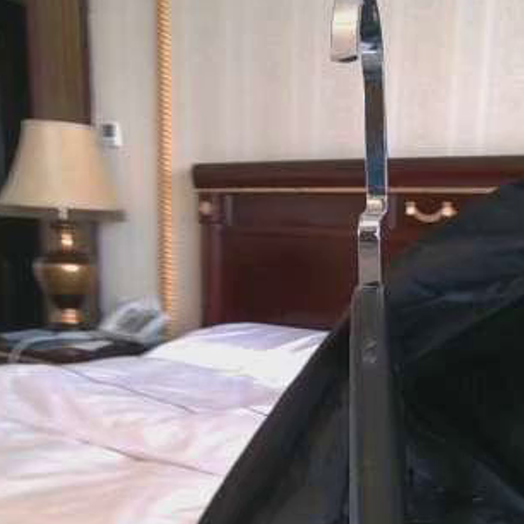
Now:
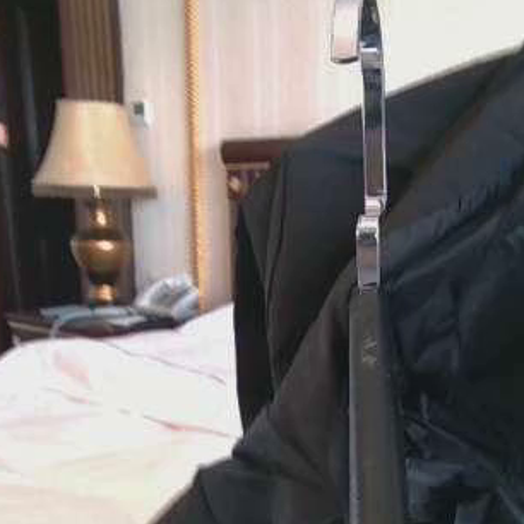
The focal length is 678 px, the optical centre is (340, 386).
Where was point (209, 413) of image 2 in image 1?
[178, 444]
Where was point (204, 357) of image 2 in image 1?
[173, 385]
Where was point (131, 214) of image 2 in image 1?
[97, 237]
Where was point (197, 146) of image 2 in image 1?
[168, 169]
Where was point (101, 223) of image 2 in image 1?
[67, 245]
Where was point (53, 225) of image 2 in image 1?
[17, 246]
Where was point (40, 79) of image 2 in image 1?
[7, 99]
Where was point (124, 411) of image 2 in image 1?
[86, 442]
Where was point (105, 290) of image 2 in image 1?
[69, 313]
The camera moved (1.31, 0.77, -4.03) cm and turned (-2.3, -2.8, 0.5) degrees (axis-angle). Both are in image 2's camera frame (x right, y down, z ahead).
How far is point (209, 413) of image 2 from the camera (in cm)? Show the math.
Same point in image 1: (178, 444)
Lens distortion: small
Corrected for the turn = (178, 444) rotated by (2.3, 2.8, -0.5) degrees = (213, 417)
Shift in x = 213 - 209 = 4 px, too small to triangulate
Depth ≈ 120.0 cm
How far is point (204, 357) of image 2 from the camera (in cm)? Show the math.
Same point in image 1: (173, 385)
Lens distortion: small
Corrected for the turn = (173, 385) rotated by (2.3, 2.8, -0.5) degrees = (208, 359)
Shift in x = 208 - 204 = 4 px, too small to triangulate
Depth ≈ 152.7 cm
